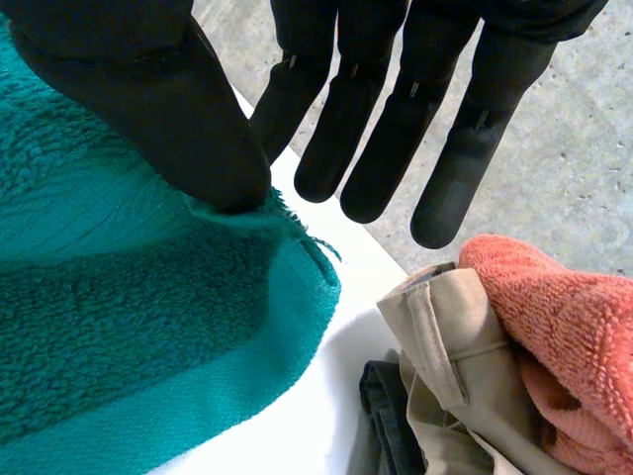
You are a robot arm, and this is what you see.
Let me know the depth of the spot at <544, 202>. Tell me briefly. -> The camera is separated from the spot at <544, 202> by 49.0 cm.
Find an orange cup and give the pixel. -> I can't see the orange cup here.
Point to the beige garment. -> <445, 346>
